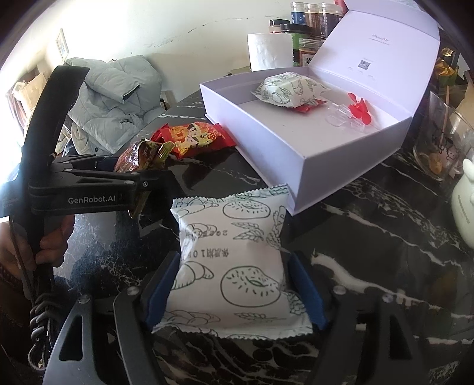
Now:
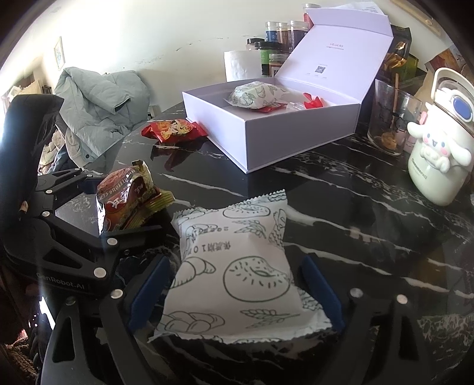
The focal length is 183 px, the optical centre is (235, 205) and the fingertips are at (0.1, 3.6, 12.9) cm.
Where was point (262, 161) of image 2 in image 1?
[312, 197]
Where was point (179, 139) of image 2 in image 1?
[199, 151]
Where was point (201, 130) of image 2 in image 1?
[227, 137]
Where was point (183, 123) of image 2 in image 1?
[204, 129]
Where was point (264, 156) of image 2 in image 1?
[315, 192]
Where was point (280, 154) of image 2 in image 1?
[331, 185]
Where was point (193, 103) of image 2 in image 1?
[214, 102]
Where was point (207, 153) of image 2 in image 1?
[238, 176]
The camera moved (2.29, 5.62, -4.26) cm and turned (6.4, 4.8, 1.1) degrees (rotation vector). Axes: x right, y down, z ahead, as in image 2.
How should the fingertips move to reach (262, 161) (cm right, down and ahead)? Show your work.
Same point in image 1: (312, 197)
Lens distortion: small
Corrected for the turn = (312, 197) rotated by (-6.4, -4.8, -1.1) degrees = (295, 216)
Shift in y = 216 − 161 = 55 px
Pixels from centre = 216 − 205 = 11 px
Depth = (focal length × move down − pixels from centre × move ahead) ÷ shift = (183 × 5.62 − 11 × (-4.26)) ÷ 55 = (1028.46 − (-46.86)) ÷ 55 = 1075.32 ÷ 55 = 19.6 cm
Right of the camera ≈ 3.1 cm
Down from the camera ≈ -4.8 cm
From the fingertips = (right, down, depth) − fingertips = (3.1, -4.8, 19.6) − (0.1, 3.6, 12.9) = (3.0, -8.4, 6.7) cm
Would closing now pinch that exact spot? no
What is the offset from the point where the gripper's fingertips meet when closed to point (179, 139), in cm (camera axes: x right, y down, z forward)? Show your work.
Same point in image 1: (199, 151)
Lens distortion: too large to triangulate
Estimated depth ≈ 24.2 cm
Right of the camera ≈ -8.1 cm
Down from the camera ≈ -9.4 cm
From the fingertips = (right, down, depth) − fingertips = (-8.1, -9.4, 24.2) − (0.1, 3.6, 12.9) = (-8.2, -13.0, 11.3) cm
Would closing now pinch that exact spot? no
